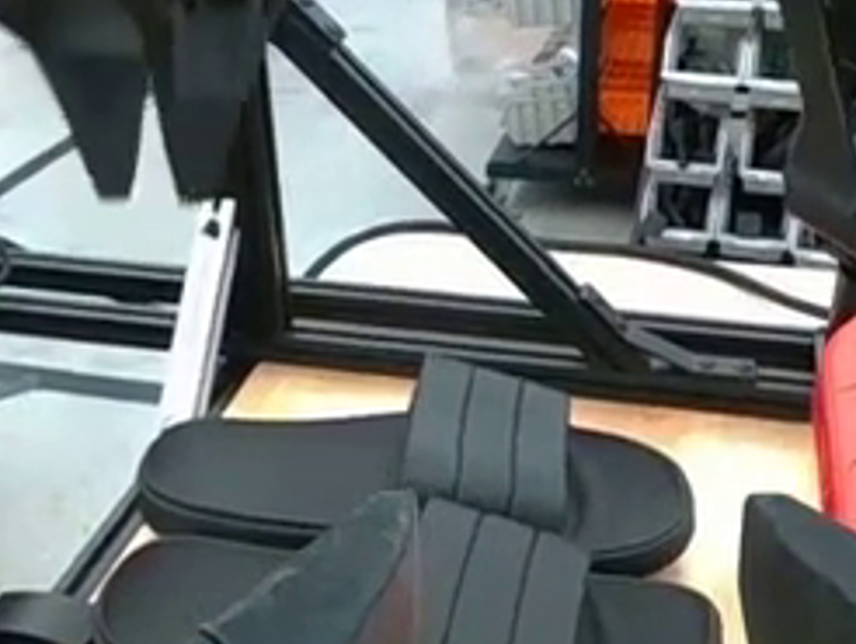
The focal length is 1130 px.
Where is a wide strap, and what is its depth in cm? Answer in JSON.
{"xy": [488, 422], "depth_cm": 52.2}
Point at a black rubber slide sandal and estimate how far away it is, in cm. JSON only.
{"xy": [241, 478], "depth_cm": 53.4}
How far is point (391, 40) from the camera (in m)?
3.912
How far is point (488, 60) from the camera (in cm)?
366.4
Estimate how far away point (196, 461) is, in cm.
54.4
